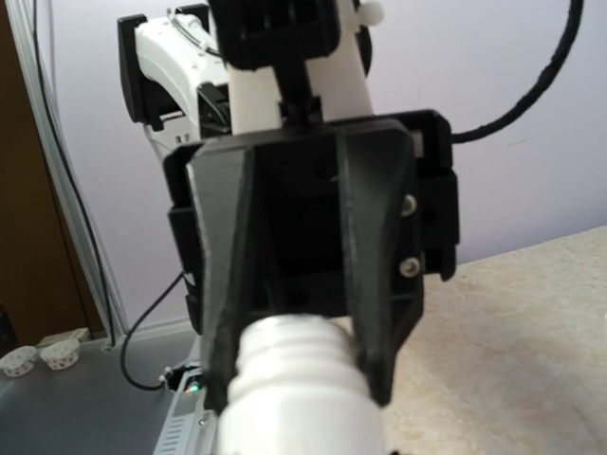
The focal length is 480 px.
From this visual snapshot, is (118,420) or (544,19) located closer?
(118,420)

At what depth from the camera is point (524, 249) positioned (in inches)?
31.02

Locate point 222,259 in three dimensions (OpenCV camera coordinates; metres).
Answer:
(-0.018, 0.008, 0.115)

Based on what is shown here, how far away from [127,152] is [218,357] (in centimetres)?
75.1

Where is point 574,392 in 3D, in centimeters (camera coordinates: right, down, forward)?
(27.1, 16.2, 42.3)

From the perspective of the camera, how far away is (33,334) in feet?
2.822

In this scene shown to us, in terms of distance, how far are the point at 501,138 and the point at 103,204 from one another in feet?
2.293

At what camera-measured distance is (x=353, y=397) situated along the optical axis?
0.082 meters

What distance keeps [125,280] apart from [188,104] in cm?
57.1

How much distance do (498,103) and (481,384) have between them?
510 mm

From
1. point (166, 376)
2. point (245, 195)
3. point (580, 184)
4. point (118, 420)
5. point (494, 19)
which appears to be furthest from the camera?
point (580, 184)

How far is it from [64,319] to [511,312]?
0.769 metres

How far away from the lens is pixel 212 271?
0.112 metres

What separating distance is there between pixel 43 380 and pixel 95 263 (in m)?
0.220

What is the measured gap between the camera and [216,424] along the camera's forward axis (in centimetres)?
52.4

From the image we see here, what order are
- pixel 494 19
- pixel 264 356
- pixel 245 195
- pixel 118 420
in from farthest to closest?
1. pixel 494 19
2. pixel 118 420
3. pixel 245 195
4. pixel 264 356

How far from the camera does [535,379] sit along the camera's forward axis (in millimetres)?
462

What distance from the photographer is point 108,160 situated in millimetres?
781

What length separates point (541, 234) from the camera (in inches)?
33.42

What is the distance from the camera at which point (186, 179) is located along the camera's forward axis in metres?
0.161

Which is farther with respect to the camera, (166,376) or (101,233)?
(101,233)

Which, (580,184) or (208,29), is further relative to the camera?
(580,184)

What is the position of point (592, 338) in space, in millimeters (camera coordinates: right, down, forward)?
(336, 127, 496)
